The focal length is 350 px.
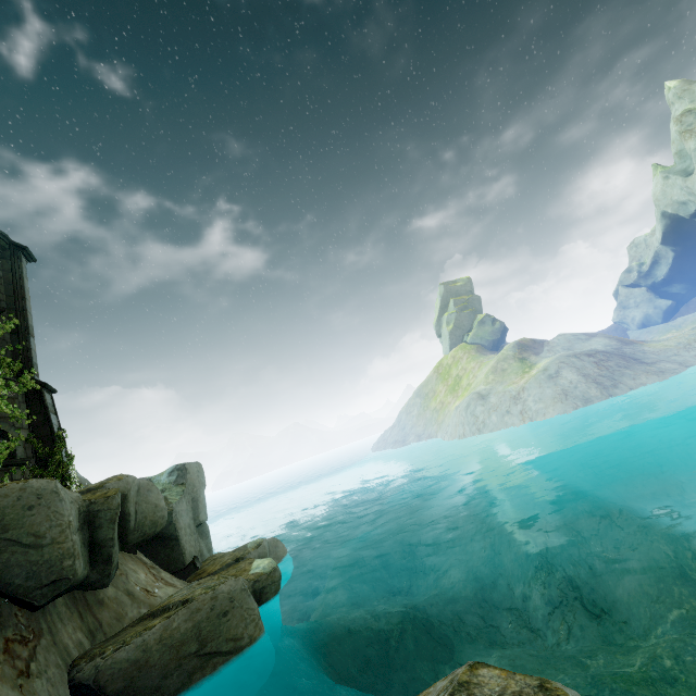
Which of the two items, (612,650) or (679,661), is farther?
(612,650)

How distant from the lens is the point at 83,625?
8.20 m

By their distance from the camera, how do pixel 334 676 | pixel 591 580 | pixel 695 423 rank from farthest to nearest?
pixel 695 423, pixel 591 580, pixel 334 676

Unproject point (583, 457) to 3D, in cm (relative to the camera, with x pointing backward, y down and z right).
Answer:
(-2338, 734, 1581)

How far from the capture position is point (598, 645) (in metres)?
14.8

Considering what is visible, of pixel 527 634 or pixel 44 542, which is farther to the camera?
pixel 527 634

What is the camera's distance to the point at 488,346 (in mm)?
56688

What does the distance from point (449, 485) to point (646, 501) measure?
615 inches

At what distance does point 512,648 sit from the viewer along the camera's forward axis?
49.4ft

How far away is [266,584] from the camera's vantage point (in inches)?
426

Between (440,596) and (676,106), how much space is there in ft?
210

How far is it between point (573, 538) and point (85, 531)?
22.3 m

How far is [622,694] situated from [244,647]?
1197 cm

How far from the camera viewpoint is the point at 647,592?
51.9ft

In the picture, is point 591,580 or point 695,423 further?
point 695,423

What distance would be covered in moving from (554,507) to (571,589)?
165 inches

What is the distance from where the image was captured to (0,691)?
21.1 ft

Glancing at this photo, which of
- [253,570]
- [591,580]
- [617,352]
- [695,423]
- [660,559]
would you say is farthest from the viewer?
[617,352]

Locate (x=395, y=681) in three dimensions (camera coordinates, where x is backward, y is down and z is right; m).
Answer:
(-15.80, 15.14, 2.15)

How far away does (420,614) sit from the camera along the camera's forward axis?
18.9m

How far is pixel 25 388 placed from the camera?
11359 millimetres

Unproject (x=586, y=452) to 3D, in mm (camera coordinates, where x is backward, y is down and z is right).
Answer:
(-23547, 7101, 16152)

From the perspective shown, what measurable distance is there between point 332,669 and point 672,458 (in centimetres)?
2212
